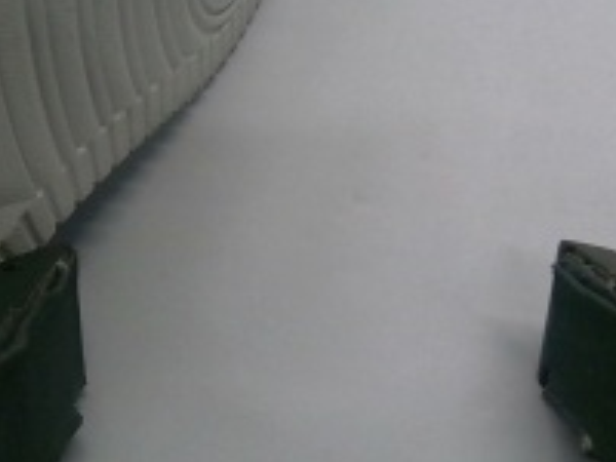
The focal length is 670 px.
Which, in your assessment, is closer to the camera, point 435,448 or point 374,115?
point 435,448

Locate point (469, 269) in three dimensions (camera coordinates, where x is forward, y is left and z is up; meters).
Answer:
(0.119, -0.028, -0.007)

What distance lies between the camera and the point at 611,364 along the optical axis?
0.259ft

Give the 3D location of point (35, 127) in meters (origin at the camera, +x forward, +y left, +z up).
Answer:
(0.087, 0.036, 0.014)

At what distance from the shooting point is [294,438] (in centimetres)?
10.0

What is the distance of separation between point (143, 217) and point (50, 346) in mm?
49

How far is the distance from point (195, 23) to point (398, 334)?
6.6 centimetres

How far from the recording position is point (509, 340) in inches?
4.40

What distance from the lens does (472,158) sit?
134mm

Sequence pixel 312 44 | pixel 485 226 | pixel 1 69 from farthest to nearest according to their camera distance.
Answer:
pixel 312 44
pixel 485 226
pixel 1 69

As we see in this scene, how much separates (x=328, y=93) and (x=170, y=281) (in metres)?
0.054

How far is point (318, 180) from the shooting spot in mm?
128

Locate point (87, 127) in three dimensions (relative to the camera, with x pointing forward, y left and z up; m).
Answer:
(0.098, 0.033, 0.015)

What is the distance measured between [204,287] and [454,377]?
0.142ft

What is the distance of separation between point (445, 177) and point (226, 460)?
0.067m

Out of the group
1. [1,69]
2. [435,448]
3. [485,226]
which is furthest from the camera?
[485,226]

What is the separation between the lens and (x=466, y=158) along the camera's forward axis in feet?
0.438

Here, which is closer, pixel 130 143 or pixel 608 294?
pixel 608 294

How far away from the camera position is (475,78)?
146 millimetres

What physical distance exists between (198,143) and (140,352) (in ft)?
0.149

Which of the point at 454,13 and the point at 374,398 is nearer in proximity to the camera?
the point at 374,398

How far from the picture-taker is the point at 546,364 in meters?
0.097

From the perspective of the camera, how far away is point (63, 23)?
85 mm
